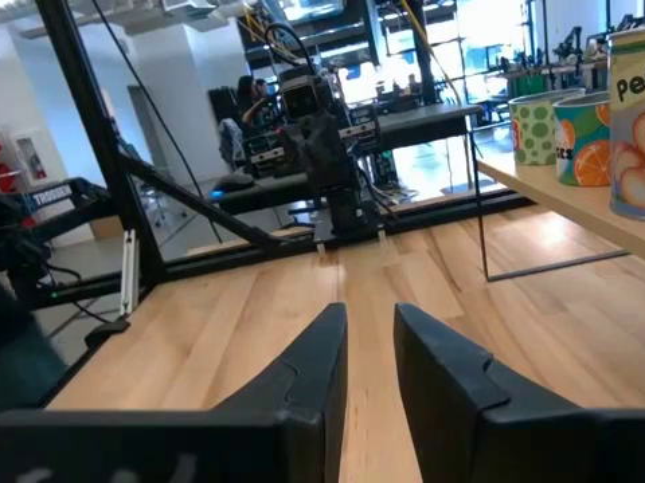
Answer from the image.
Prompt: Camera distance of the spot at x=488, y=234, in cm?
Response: 66.1 centimetres

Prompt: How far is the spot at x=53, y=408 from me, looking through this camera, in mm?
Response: 472 millimetres

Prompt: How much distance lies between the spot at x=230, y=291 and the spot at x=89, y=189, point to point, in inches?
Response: 17.8 inches

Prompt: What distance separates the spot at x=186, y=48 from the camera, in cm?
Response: 472.3 centimetres

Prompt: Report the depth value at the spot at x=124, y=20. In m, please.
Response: 4.570 metres

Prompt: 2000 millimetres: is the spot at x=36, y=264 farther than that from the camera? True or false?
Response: false

